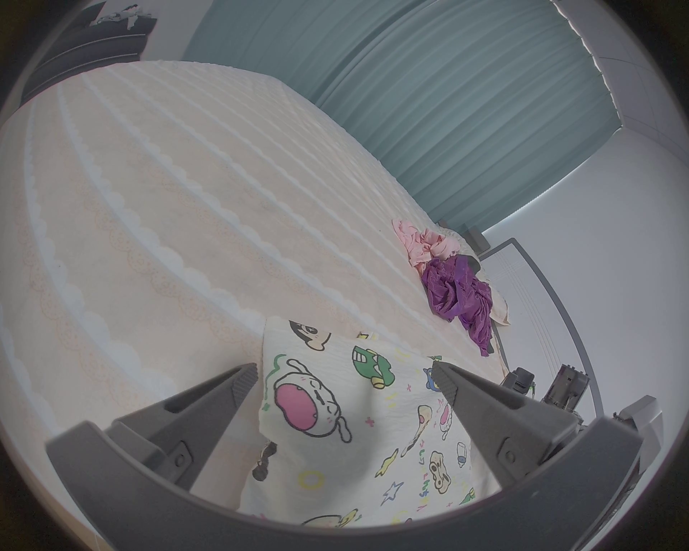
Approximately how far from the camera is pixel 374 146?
1225 millimetres

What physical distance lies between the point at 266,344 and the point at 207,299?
5.8cm

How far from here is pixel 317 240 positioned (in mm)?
248

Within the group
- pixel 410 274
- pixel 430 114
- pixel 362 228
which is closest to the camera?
pixel 362 228

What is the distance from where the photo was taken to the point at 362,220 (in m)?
0.379

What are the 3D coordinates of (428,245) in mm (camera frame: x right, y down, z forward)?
(259, -91, 531)

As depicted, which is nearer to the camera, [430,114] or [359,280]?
[359,280]

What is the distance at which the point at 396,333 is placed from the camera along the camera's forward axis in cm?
26.2

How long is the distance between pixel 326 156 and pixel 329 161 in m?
0.031

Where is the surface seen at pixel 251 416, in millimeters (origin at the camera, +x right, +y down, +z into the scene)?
(-64, 98, 102)

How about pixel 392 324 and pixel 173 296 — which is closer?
pixel 173 296

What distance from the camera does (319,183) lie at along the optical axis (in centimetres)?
33.9

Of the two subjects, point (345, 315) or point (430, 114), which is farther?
point (430, 114)

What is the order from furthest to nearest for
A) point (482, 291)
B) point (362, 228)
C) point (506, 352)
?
point (506, 352) → point (482, 291) → point (362, 228)

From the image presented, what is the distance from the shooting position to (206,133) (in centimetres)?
19.8

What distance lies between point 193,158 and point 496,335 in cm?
142.3

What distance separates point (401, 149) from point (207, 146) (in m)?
1.415

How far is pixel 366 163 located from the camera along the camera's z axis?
0.733m

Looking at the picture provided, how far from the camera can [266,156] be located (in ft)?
0.879

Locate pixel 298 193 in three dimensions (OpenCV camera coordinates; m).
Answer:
(-0.070, -0.129, 0.274)

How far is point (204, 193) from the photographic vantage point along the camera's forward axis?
0.527ft

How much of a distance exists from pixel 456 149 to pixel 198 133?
5.191 ft

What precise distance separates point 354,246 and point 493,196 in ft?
5.709
